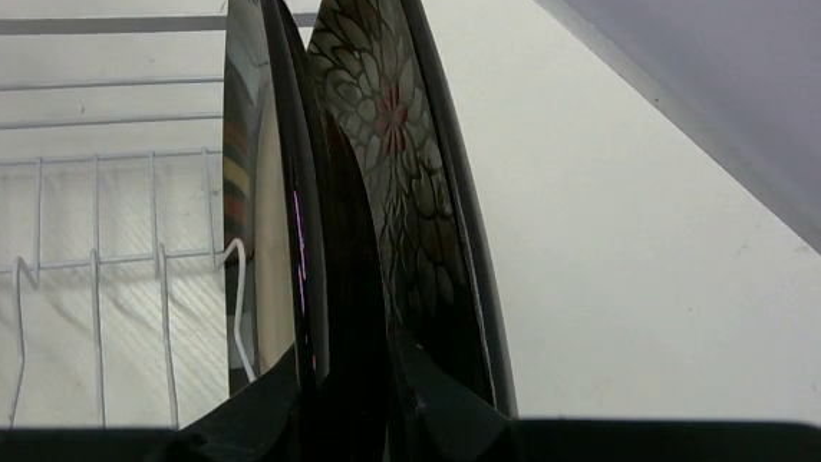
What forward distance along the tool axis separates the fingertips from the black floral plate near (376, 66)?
Approximately 7.1 cm.
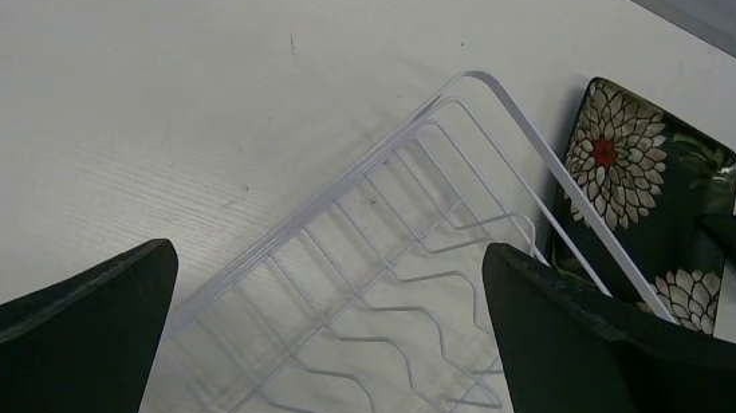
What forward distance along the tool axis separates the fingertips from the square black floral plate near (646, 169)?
Approximately 23.6 cm.
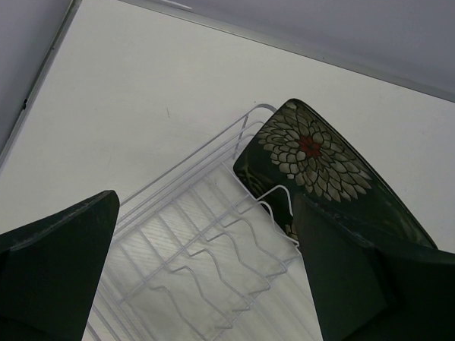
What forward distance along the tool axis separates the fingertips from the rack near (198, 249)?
Approximately 8.5 cm.
